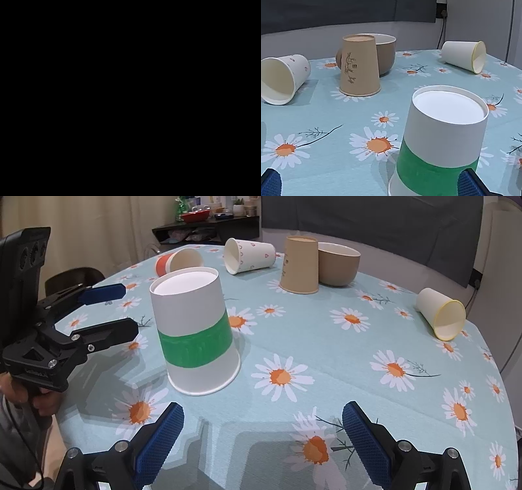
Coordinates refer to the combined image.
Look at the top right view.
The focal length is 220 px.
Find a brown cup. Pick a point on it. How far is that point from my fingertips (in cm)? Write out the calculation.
Where the fingertips would meet: pixel (367, 166), depth ≈ 13.1 cm
Brown cup: pixel (359, 66), depth ≈ 32.5 cm
Forward = object depth − fingertip depth = 32.5 − 13.1 = 19.4 cm
Right of the fingertips ≈ -1.3 cm
Down from the fingertips ≈ -9.8 cm
Total distance = √(forward² + right² + down²) = √(19.4² + (-1.3)² + (-9.8)²) = 21.8 cm
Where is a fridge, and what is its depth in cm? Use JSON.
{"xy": [505, 1], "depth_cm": 70.1}
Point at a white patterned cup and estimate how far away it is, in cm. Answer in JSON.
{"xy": [281, 80], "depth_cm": 31.8}
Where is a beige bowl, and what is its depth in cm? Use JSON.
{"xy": [387, 53], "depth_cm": 38.5}
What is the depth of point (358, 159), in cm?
22.0
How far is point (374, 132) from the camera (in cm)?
26.1
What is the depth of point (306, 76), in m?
0.37
